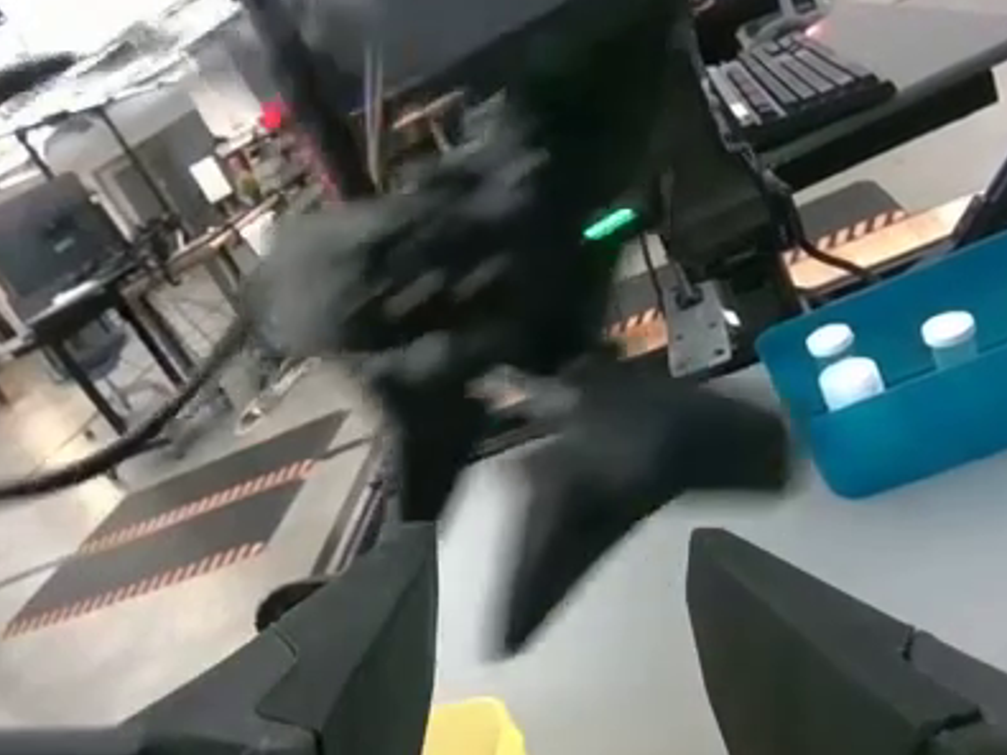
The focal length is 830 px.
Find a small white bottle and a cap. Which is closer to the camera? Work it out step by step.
Small white bottle: pixel (850, 381), depth ≈ 47.2 cm
Cap: pixel (832, 335), depth ≈ 53.7 cm
Depths: 47.2 < 53.7
Closer: small white bottle
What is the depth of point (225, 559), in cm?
310.2
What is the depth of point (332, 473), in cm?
327.7
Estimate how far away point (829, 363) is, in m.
0.538
